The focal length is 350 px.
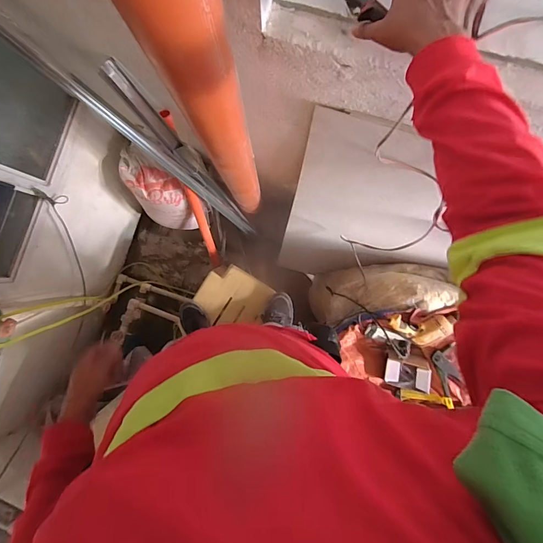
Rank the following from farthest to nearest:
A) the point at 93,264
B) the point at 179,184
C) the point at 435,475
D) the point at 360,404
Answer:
the point at 93,264 → the point at 179,184 → the point at 360,404 → the point at 435,475

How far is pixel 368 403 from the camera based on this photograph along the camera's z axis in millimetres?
260

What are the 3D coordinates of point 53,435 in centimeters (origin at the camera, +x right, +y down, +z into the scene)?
(-29.6, 21.8, 47.2)

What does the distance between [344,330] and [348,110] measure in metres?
0.91

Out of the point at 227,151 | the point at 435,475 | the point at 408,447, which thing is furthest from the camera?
the point at 227,151

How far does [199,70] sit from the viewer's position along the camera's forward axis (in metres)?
0.42

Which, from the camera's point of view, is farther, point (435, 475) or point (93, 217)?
point (93, 217)

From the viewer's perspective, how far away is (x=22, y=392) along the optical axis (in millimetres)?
1430

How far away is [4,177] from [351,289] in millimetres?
1243

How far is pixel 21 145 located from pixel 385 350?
4.634 ft

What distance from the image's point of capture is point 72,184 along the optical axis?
1188 millimetres

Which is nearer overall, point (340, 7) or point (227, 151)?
point (340, 7)

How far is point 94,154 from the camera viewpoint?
1.27 metres

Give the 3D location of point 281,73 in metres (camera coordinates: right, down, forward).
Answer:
(0.017, -0.367, 0.621)

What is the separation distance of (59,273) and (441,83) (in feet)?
4.59

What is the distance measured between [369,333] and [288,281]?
66.9cm

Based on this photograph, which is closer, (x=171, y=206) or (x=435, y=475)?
(x=435, y=475)

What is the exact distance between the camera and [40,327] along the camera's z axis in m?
1.32

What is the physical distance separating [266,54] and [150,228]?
1.51 metres

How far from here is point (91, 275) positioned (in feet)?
5.10

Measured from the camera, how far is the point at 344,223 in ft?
4.50

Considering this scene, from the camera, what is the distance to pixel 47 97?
36.50 inches

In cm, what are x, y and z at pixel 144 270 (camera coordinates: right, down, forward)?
(-73.0, -1.1, 195.7)
